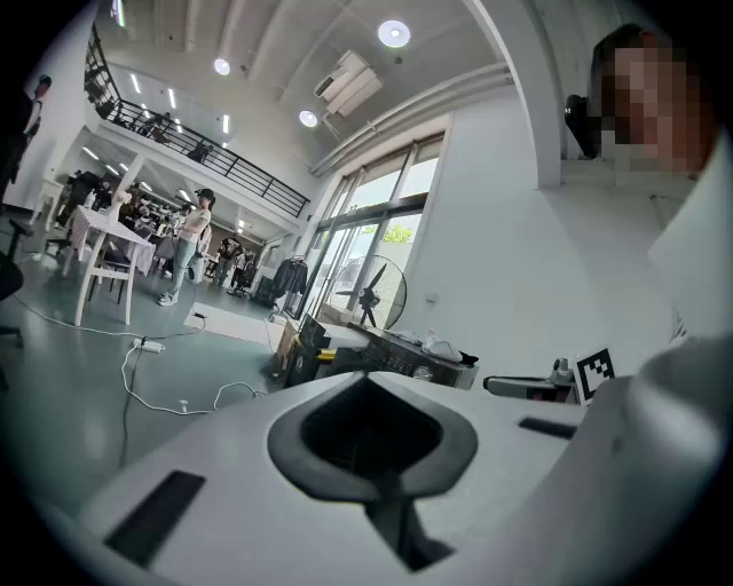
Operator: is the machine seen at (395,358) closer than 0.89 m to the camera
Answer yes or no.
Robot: yes
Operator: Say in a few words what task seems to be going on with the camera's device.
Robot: Someone handling or setting up a gripper device.
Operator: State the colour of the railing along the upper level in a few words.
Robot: Black.
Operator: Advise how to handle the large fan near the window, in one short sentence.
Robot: Make sure the blades are stopped, then move it by its frame and keep fingers out of the guard.
